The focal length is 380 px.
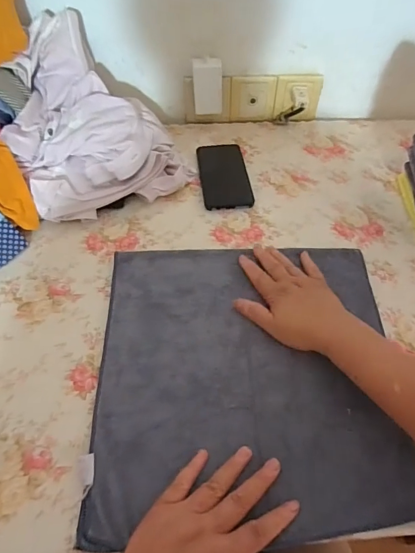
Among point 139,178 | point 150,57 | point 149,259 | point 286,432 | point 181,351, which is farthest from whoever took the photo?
point 150,57

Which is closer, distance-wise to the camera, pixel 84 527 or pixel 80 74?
pixel 84 527

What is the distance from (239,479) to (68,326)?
0.875 feet

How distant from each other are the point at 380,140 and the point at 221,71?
31.8 cm

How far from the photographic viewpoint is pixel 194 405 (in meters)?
0.400

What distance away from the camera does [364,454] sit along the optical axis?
36.9 cm

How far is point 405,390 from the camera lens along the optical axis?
0.333 metres

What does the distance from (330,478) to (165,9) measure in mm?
707

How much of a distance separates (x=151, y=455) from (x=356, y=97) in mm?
731

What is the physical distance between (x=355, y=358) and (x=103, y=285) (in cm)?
32.5

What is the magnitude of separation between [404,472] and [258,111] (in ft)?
2.146

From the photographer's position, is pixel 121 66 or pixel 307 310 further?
pixel 121 66

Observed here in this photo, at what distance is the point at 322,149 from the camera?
69.7 centimetres

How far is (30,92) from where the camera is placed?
0.623 meters

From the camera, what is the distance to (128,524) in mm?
337

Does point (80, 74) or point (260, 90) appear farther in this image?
point (260, 90)

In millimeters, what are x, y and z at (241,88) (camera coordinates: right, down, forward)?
(62, -347, 718)

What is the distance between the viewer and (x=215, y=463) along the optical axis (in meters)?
0.366

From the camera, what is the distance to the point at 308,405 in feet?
1.312

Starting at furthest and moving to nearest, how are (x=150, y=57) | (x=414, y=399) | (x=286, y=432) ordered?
(x=150, y=57), (x=286, y=432), (x=414, y=399)

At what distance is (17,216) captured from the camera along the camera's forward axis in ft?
1.784

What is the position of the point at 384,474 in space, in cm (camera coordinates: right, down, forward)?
(17.1, 19.2, 35.6)

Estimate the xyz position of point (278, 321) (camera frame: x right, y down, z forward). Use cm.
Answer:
(8.2, 5.2, 43.5)
